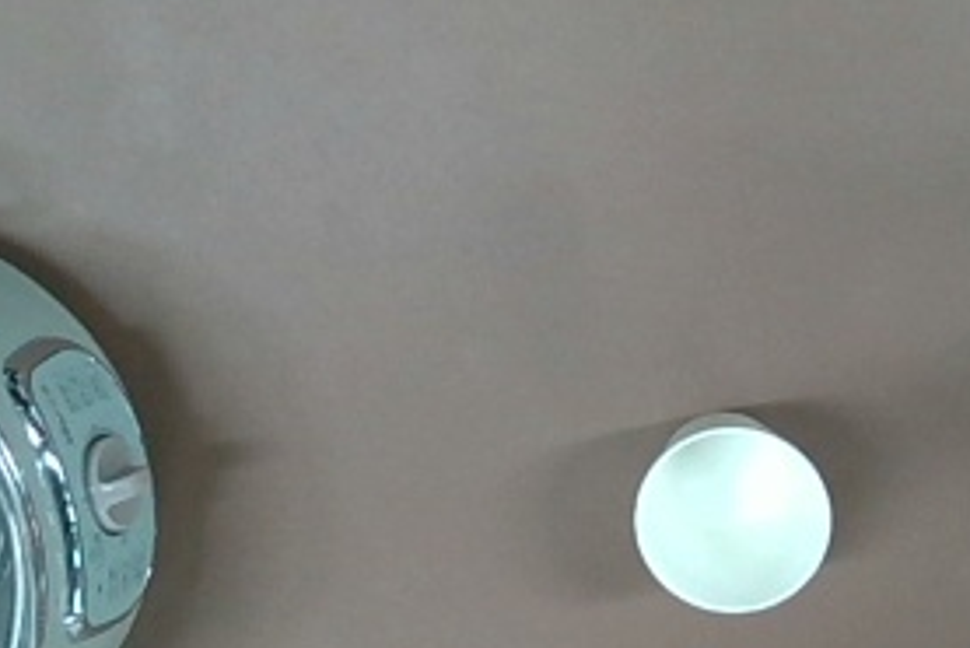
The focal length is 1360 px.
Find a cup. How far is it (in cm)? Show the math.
Pixel: (737, 509)
Endpoints: (652, 465), (812, 572)
Span in pixels = sqrt((812 - 652)^2 + (572 - 465)^2) = 192 px
Physical span: about 7.7 cm
Depth = focal length * physical span / span in pixels = 1360 * 7.7 / 192 = 54.5 cm
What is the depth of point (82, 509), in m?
0.533
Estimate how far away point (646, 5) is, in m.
0.587
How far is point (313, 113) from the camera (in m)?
0.603
